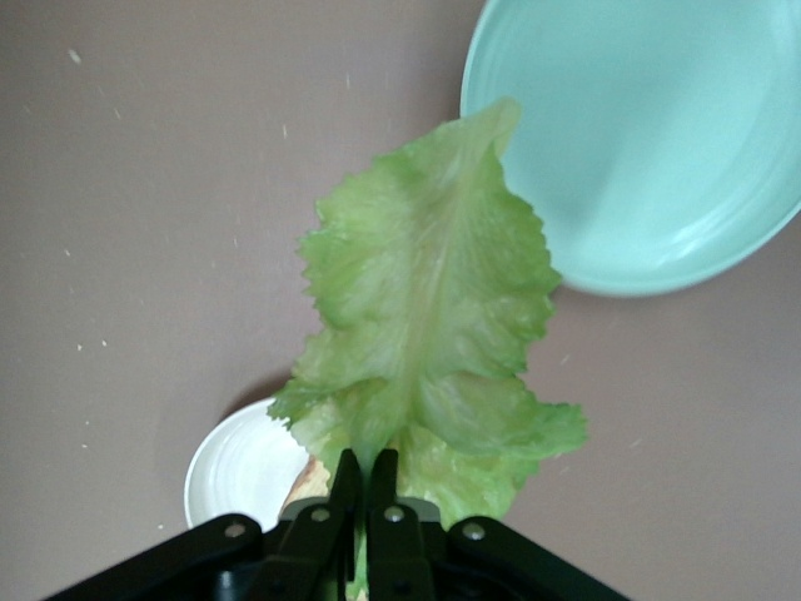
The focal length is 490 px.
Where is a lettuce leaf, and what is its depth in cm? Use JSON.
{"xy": [429, 272], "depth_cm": 14.1}
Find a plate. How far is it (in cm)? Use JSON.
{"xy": [652, 155], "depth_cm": 27.1}
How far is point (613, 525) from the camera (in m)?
0.36
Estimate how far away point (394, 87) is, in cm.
27.2
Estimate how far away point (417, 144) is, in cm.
14.4
